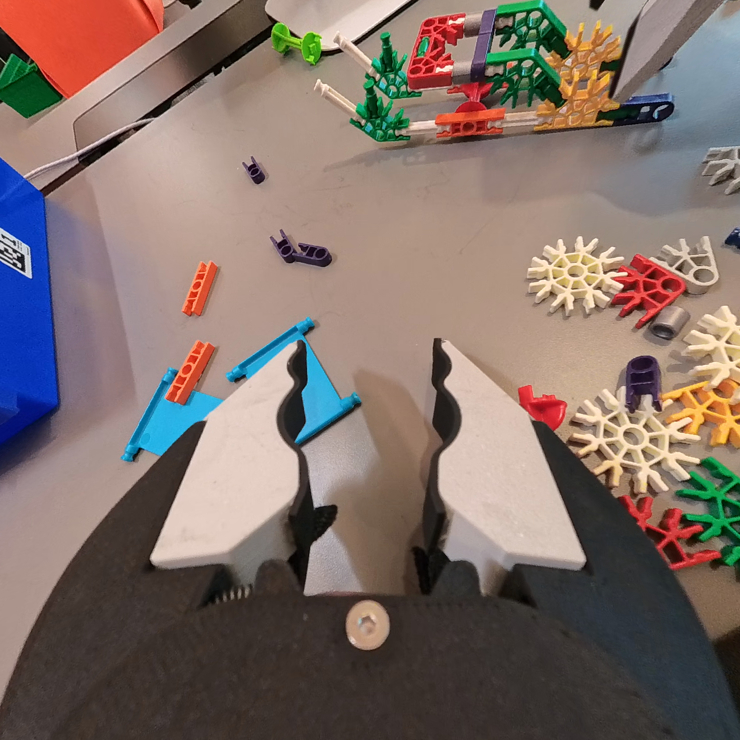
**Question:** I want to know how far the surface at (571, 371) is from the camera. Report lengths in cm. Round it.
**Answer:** Roughly 14 cm from the viewpoint.

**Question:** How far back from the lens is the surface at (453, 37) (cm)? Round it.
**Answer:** Looks like 19 cm.

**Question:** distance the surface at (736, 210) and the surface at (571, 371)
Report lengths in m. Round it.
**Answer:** I get 0.10 m.

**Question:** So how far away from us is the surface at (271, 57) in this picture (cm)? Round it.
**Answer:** Its depth is about 32 cm.

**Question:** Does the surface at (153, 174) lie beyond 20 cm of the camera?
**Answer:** Yes

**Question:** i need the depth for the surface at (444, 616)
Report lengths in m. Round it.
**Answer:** It's 0.05 m away.

